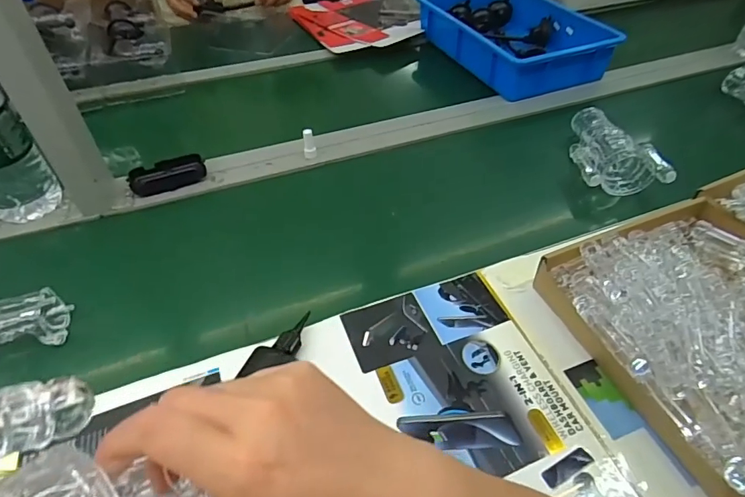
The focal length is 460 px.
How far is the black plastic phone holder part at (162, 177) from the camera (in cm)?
71.9
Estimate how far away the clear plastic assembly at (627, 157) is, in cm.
75.5
